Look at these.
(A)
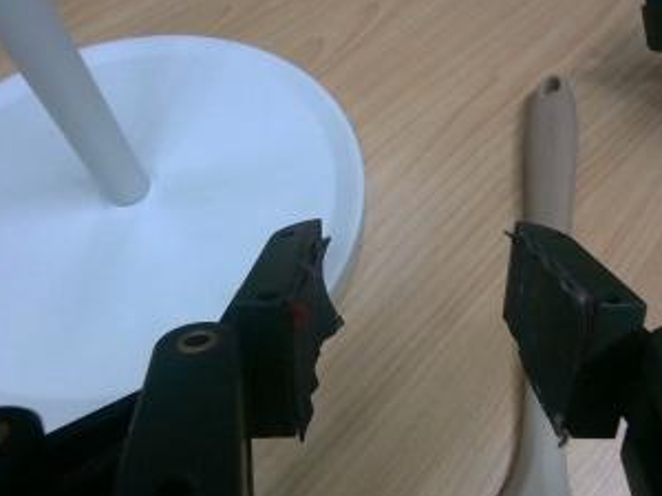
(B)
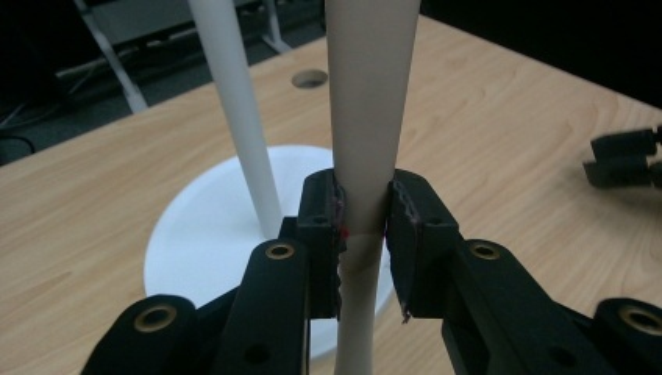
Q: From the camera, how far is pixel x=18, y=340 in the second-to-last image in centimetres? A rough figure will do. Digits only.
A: 19
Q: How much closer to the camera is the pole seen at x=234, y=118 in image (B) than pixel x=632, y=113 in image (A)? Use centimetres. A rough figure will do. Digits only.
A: 6
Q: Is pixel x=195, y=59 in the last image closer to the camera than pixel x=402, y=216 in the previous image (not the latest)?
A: No.
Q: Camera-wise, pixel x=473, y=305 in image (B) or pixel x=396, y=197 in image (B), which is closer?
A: pixel x=473, y=305 in image (B)
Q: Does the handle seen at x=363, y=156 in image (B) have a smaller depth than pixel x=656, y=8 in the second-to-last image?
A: Yes.
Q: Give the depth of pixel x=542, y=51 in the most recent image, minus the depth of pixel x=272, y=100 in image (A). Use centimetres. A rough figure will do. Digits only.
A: 91
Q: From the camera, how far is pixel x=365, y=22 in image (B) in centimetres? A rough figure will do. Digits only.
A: 7
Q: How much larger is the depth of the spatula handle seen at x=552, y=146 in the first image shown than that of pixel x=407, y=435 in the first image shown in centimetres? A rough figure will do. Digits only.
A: 5
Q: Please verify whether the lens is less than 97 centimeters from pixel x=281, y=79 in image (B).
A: Yes.
